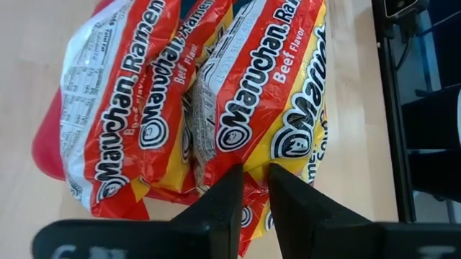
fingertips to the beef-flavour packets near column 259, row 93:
4 centimetres
